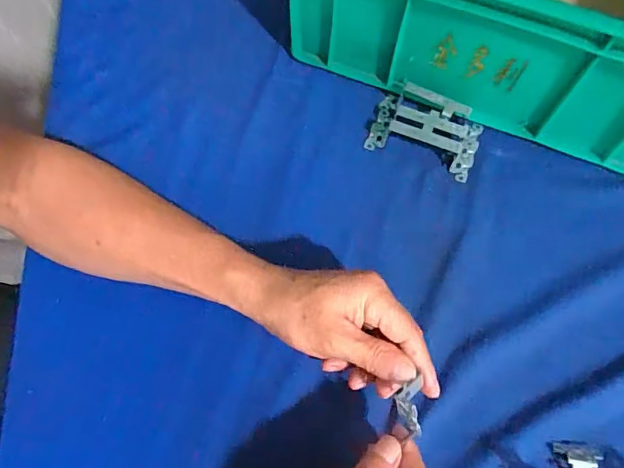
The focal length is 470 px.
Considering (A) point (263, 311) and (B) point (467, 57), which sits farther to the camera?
(B) point (467, 57)

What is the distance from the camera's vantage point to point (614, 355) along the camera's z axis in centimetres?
38.2

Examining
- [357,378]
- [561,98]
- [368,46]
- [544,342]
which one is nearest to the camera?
[357,378]

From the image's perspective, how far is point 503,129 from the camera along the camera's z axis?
1.570 feet

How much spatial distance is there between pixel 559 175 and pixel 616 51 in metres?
0.13

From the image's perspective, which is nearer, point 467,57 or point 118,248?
point 118,248

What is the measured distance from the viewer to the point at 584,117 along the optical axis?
431mm

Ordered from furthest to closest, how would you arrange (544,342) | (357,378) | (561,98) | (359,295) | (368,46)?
(368,46)
(561,98)
(544,342)
(357,378)
(359,295)

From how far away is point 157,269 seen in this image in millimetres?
354

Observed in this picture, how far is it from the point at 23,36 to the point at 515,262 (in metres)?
0.99

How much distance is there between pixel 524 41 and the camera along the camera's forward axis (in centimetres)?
38.9

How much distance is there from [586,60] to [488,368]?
0.26m

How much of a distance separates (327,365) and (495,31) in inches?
12.02

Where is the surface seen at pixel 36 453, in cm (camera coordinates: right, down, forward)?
(-22.8, 18.1, 38.0)

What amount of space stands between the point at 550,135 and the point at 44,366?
52.0cm

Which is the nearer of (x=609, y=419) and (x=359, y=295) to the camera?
(x=359, y=295)

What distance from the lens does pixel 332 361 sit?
35.2 centimetres

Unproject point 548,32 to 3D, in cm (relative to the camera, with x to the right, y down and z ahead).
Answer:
(18.7, -16.0, 37.2)

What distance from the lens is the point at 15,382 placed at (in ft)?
1.30

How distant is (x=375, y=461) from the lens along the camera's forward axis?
293 mm

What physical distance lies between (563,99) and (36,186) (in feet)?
1.47

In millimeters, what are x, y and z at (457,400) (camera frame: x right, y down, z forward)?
(113, 129, 365)

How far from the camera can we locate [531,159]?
0.47m
